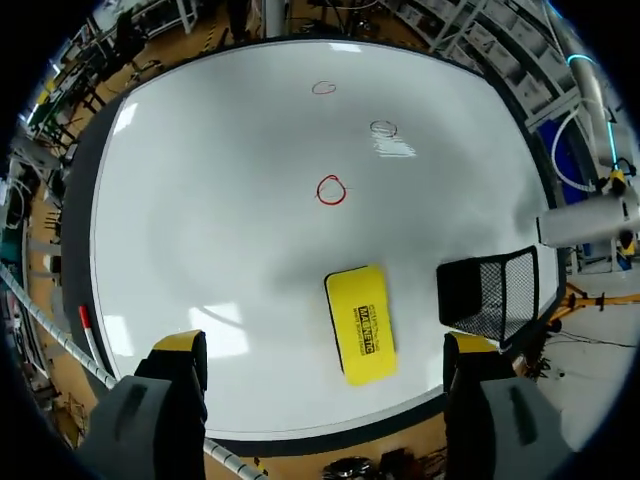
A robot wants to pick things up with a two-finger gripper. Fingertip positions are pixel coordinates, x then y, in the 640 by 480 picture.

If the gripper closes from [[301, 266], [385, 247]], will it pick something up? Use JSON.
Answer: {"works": false, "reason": "slips"}

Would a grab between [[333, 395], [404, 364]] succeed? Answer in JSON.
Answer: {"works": false, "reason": "slips"}

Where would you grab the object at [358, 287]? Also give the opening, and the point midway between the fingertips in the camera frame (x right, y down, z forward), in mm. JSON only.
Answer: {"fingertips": [[322, 334], [392, 315]], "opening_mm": 71, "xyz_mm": [32, 77, 189]}

